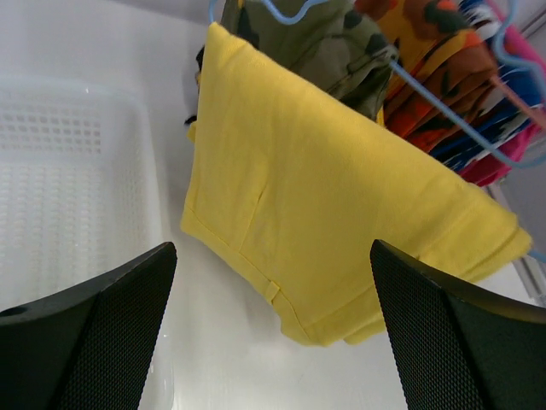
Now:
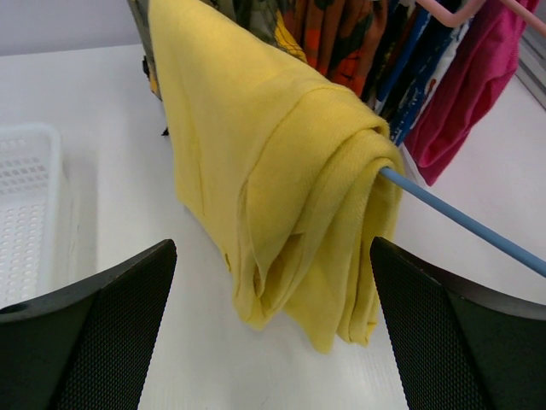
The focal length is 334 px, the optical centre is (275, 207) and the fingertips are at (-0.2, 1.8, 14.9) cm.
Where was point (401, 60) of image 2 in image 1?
[461, 139]
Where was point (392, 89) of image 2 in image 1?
[440, 153]
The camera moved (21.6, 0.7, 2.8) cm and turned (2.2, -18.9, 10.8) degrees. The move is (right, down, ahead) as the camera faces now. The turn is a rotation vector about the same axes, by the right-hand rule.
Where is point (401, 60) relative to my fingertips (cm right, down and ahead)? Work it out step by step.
Match in image 1: (461, 139)
Lens distortion: small
Corrected for the turn = (461, 139) rotated by (-2.2, 18.9, -10.8) degrees = (619, 79)
Disparity in x = 619 − 401 = 218 px
Pixels from centre = 619 − 275 = 344 px
Depth = (focal length × move right − pixels from centre × move ahead) ÷ disparity = (334 × 21.6 − 344 × 2.8) ÷ 218 = (7214.4 − 963.2) ÷ 218 = 6251.2 ÷ 218 = 28.7 cm
Right of the camera ≈ 10.9 cm
Down from the camera ≈ -12.8 cm
Offset = (right, down, depth) − fingertips = (10.9, -12.8, 28.7) − (-0.2, 1.8, 14.9) = (11.1, -14.6, 13.8) cm
Would the fingertips close on that exact spot? no
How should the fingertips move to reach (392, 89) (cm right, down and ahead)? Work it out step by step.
Match in image 1: (440, 153)
Lens distortion: small
Corrected for the turn = (440, 153) rotated by (-2.2, 18.9, -10.8) degrees = (591, 104)
Disparity in x = 591 − 392 = 199 px
Pixels from centre = 591 − 275 = 316 px
Depth = (focal length × move right − pixels from centre × move ahead) ÷ disparity = (334 × 21.6 − 316 × 2.8) ÷ 199 = (7214.4 − 884.8) ÷ 199 = 6329.6 ÷ 199 = 31.8 cm
Right of the camera = (x − centre x) × depth ÷ focal length = (392 − 275) × 31.8 ÷ 334 = 11.1 cm
Down from the camera = (y − centre y) × depth ÷ focal length = (89 − 207) × 31.8 ÷ 334 = -11.2 cm
Offset = (right, down, depth) − fingertips = (11.1, -11.2, 31.8) − (-0.2, 1.8, 14.9) = (11.3, -13.0, 16.9) cm
Would the fingertips close on that exact spot? no
